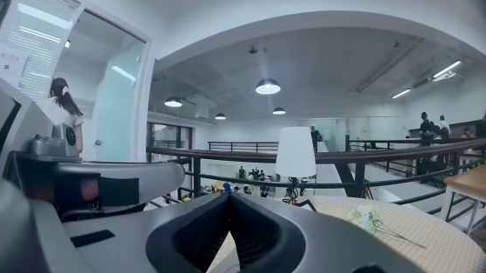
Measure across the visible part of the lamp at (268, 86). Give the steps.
True size ≈ 44.2 cm
Opposite edges: (256, 86), (279, 86)
Size in pixels = 279 − 256 = 23 px
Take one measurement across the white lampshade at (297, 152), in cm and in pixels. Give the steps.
True size ≈ 12.1 cm
Opposite edges: (278, 152), (313, 152)
Size in pixels = 313 − 278 = 35 px
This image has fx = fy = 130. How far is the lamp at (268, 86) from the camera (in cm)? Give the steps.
Depth = focal length × true size / size in pixels = 130 × 44.2 / 23 = 249.8 cm
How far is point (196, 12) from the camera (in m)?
1.333
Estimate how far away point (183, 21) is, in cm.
141.0
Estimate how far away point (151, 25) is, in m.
1.300
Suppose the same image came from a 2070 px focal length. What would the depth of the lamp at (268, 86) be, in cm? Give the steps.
Depth = focal length × true size / size in pixels = 2070 × 44.2 / 23 = 3978.0 cm
